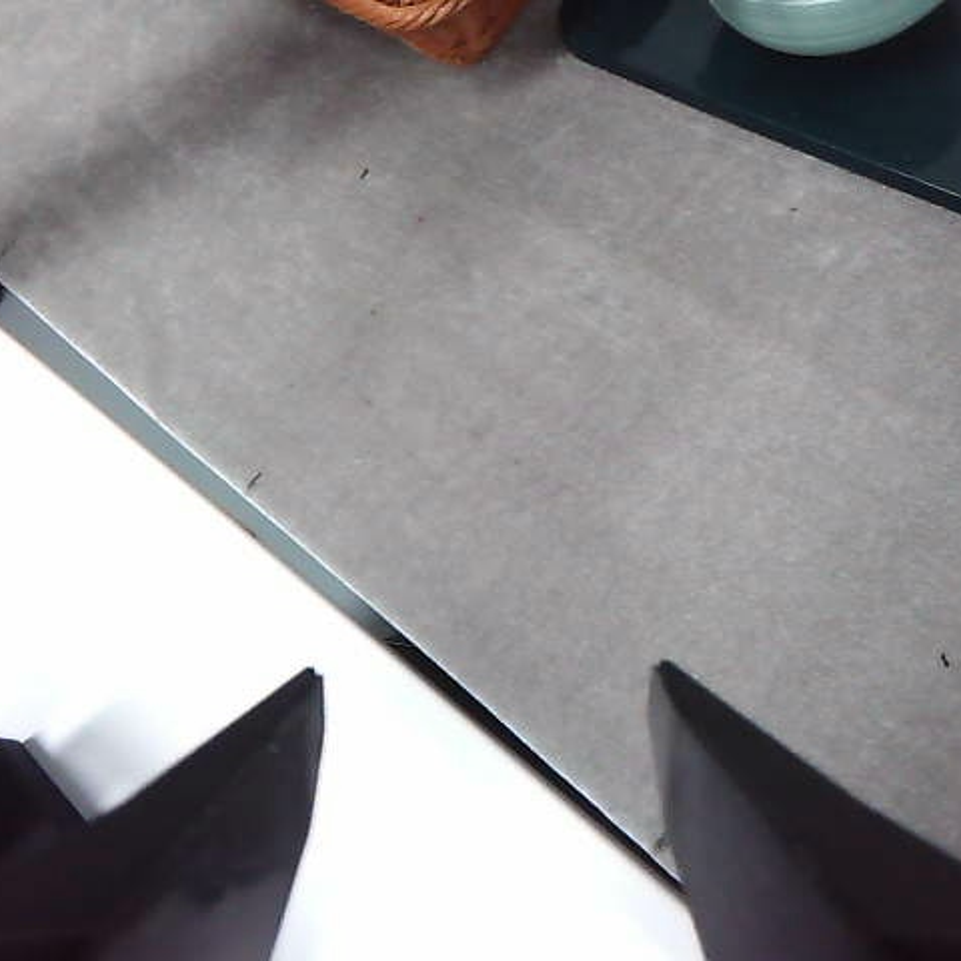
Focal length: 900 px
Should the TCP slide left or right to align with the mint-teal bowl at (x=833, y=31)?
right
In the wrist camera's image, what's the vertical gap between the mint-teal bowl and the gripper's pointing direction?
up 104 mm
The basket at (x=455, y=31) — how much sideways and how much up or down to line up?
left 12 mm, up 111 mm
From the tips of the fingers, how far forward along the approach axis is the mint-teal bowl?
259 mm
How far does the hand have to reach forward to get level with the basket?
337 mm
